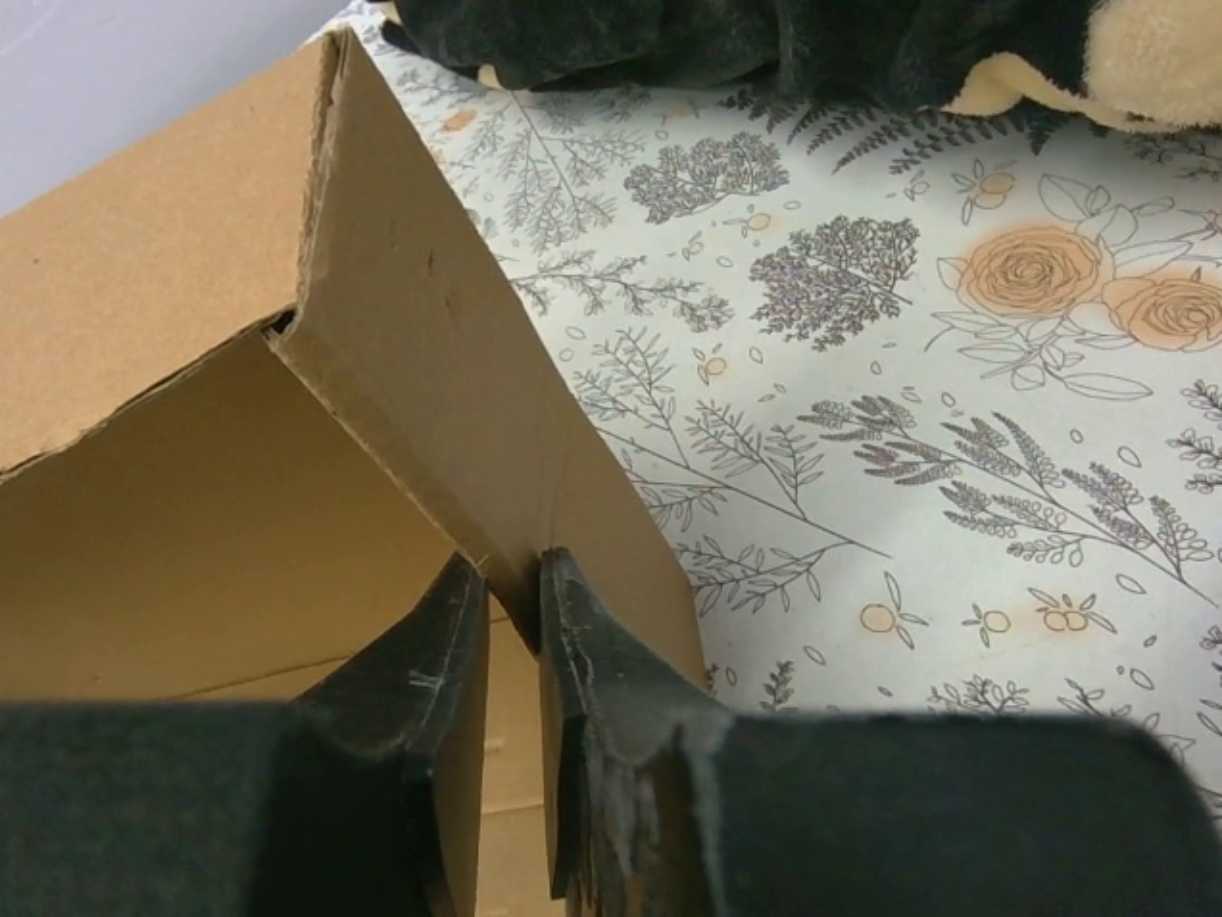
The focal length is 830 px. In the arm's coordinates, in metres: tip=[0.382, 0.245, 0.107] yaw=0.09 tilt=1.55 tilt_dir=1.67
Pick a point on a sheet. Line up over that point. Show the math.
Sheet: at (936, 339)
Where the gripper would land: (512, 567)
Offset right in the image ~ 0.099 m
Offset up in the image ~ 0.115 m
Image right, in the arm's axes = (cos(yaw), sin(yaw)) = (cos(0.09), sin(0.09)) = (0.996, 0.090)
Image up, in the arm's axes = (-sin(yaw), cos(yaw)) = (-0.090, 0.996)
Move = offset right * image right + offset up * image up = 0.099 * (0.996, 0.090) + 0.115 * (-0.090, 0.996) = (0.088, 0.123) m
Goal = tip + move = (0.382, 0.245) + (0.088, 0.123) = (0.470, 0.368) m
Distance to move = sqrt(0.088**2 + 0.123**2) = 0.151 m
Already lined up (within 0.02 m)? 0.151 >= 0.02, so no
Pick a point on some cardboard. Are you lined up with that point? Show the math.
Cardboard: at (116, 466)
Where the gripper would land: (512, 567)
Offset right in the image ~ -0.097 m
Offset up in the image ~ 0.045 m
Image right, in the arm's axes = (cos(yaw), sin(yaw)) = (cos(0.09), sin(0.09)) = (0.996, 0.090)
Image up, in the arm's axes = (-sin(yaw), cos(yaw)) = (-0.090, 0.996)
Move = offset right * image right + offset up * image up = -0.097 * (0.996, 0.090) + 0.045 * (-0.090, 0.996) = (-0.101, 0.036) m
Goal = tip + move = (0.382, 0.245) + (-0.101, 0.036) = (0.281, 0.281) m
Distance to move = sqrt((-0.101)**2 + 0.036**2) = 0.107 m
Lined up (within 0.02 m)? 0.107 >= 0.02, so no
